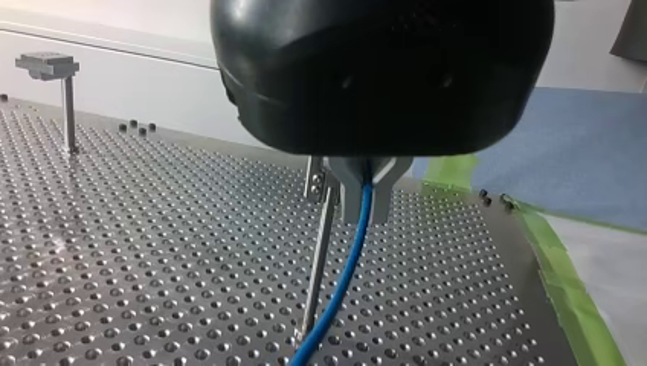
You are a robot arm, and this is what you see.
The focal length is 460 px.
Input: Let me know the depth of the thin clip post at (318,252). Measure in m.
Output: 0.298 meters.
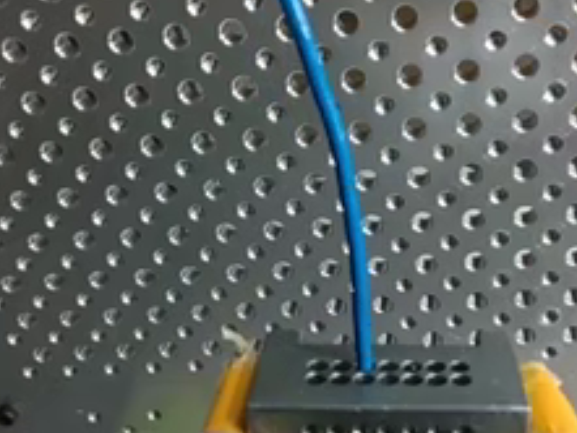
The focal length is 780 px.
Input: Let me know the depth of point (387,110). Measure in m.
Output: 0.289 meters.
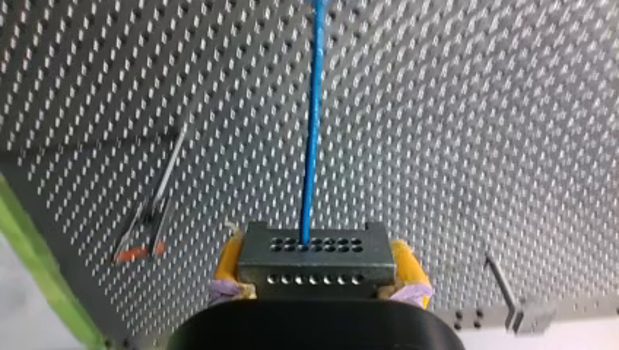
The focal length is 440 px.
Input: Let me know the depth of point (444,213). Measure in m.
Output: 0.516 meters.
